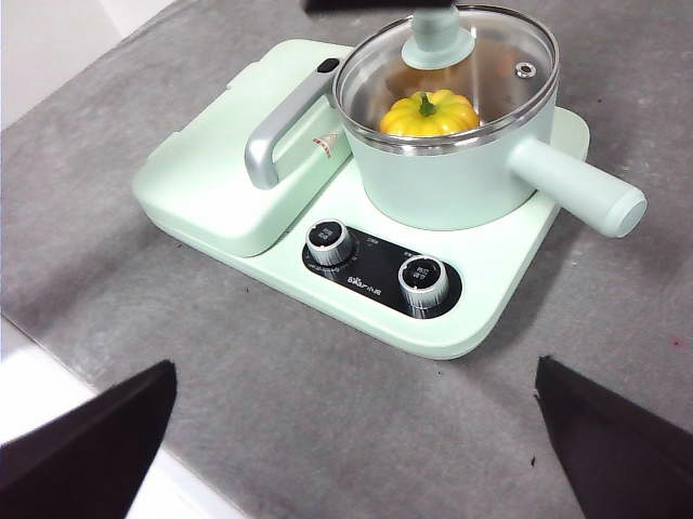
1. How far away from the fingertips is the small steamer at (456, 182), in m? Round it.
About 0.23 m.
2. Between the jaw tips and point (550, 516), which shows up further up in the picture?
The jaw tips.
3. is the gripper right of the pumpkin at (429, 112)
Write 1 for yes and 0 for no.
0
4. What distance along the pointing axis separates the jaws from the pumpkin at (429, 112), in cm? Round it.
About 29 cm.
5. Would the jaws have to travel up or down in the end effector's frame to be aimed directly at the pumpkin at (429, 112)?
Up.
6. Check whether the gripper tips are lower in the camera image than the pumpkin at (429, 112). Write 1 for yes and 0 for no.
1.
